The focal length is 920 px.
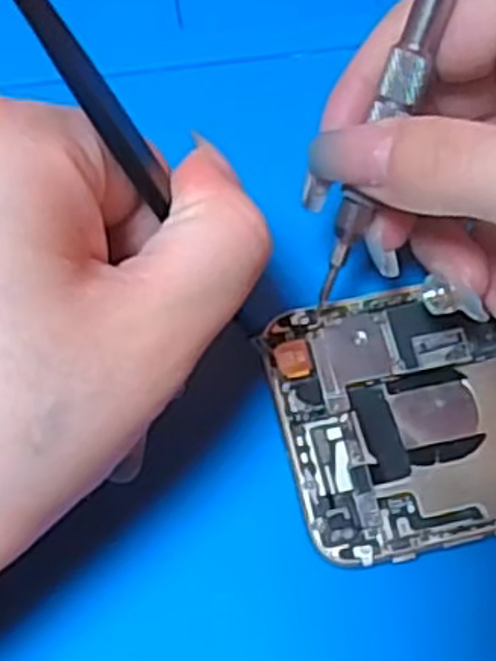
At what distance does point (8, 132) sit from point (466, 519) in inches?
5.11

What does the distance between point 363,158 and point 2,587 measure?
4.87 inches

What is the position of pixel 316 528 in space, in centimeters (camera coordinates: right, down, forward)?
(1.6, 4.5, 20.7)

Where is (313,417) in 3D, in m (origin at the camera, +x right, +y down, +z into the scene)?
(0.016, 0.021, 0.221)

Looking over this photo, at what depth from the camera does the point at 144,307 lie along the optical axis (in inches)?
6.18

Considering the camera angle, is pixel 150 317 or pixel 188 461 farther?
pixel 188 461

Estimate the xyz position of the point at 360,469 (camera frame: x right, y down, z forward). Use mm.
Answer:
(26, 33, 213)

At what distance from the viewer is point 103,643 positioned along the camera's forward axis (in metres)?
0.202

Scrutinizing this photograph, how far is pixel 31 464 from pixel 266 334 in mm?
93

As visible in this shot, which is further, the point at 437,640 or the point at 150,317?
the point at 437,640

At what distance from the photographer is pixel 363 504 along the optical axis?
8.28 inches

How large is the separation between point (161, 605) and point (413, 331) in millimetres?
90

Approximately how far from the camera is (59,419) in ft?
0.486

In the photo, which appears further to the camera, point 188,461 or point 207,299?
point 188,461

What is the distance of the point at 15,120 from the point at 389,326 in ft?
0.367

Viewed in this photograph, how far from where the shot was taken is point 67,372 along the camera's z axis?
0.148m

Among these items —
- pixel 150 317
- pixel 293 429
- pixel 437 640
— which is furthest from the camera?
pixel 293 429

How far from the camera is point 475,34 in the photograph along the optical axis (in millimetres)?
195

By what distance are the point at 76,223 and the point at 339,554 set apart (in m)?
0.097

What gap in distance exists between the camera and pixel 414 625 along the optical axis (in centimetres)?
19.9

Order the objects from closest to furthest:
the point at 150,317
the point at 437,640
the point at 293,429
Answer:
the point at 150,317
the point at 437,640
the point at 293,429

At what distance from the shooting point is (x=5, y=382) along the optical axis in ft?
0.471

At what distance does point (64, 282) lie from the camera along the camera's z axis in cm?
14.9
